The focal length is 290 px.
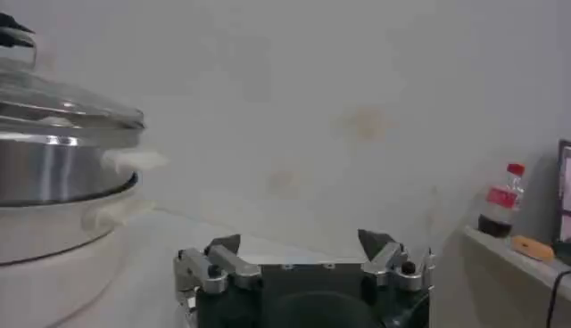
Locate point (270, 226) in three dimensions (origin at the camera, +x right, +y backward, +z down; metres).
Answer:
(-0.041, -0.701, 0.141)

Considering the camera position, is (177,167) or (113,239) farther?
(177,167)

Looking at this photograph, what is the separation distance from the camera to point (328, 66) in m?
0.640

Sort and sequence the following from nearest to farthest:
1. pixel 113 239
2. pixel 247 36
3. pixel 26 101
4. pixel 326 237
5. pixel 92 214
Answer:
1. pixel 26 101
2. pixel 92 214
3. pixel 113 239
4. pixel 247 36
5. pixel 326 237

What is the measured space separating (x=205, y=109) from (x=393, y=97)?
42.5 centimetres

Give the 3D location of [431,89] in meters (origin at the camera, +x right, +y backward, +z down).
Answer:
(0.321, -0.646, -0.176)

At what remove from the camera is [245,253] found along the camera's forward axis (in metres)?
0.595

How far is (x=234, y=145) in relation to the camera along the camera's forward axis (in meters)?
0.671

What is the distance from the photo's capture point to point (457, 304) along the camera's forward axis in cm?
73.7

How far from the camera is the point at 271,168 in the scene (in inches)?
26.73

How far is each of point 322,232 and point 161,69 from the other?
1.736 feet

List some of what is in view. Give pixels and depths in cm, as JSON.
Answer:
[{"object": "steamer", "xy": [53, 168], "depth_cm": 25.3}]

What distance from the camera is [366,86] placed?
25.44 inches

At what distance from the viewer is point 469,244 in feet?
2.316

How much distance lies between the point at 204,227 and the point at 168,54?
15.59 inches

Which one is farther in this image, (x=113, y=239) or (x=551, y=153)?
(x=551, y=153)

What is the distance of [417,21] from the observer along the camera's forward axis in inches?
24.47

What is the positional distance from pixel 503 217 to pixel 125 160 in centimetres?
71.9
